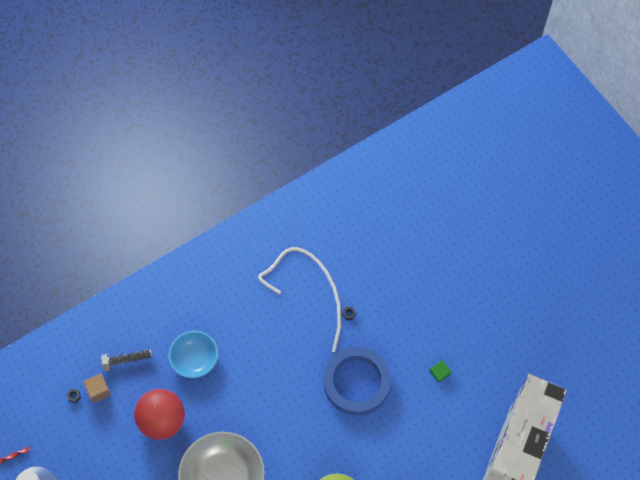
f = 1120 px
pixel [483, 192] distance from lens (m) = 1.93
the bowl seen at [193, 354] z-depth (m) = 1.80
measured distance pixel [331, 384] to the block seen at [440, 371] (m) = 0.17
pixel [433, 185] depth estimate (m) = 1.93
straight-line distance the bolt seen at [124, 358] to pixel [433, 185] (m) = 0.60
